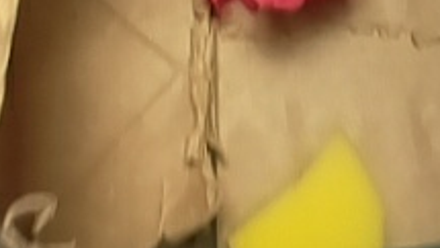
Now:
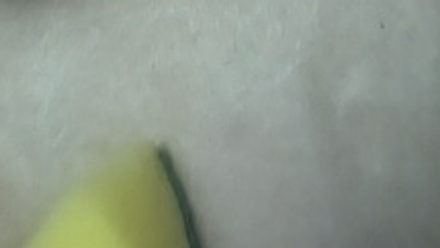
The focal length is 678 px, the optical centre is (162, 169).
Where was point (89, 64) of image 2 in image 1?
[311, 90]
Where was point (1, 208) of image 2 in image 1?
[260, 155]
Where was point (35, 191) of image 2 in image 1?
[279, 148]
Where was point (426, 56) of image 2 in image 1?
out of view
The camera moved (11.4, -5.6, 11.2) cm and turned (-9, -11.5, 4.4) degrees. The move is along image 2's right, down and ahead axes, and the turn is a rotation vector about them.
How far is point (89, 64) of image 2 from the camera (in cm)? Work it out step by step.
Match in image 1: (311, 90)
Lens distortion: small
Corrected for the turn = (311, 90) rotated by (9, 11.5, -4.4) degrees = (459, -49)
Shift in x = 459 − 89 = 370 px
Pixels from centre = 459 − 162 = 297 px
Depth = (focal length × move right − pixels from centre × move ahead) ÷ shift = (678 × 11.4 − 297 × 11.2) ÷ 370 = (7729.2 − 3326.4) ÷ 370 = 4402.8 ÷ 370 = 11.9 cm
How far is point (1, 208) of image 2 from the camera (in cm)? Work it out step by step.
Match in image 1: (260, 155)
Lens distortion: small
Corrected for the turn = (260, 155) rotated by (9, 11.5, -4.4) degrees = (402, 30)
Shift in x = 402 − 1 = 401 px
Pixels from centre = 402 − 162 = 240 px
Depth = (focal length × move right − pixels from centre × move ahead) ÷ shift = (678 × 11.4 − 240 × 11.2) ÷ 401 = (7729.2 − 2688) ÷ 401 = 5041.2 ÷ 401 = 12.6 cm
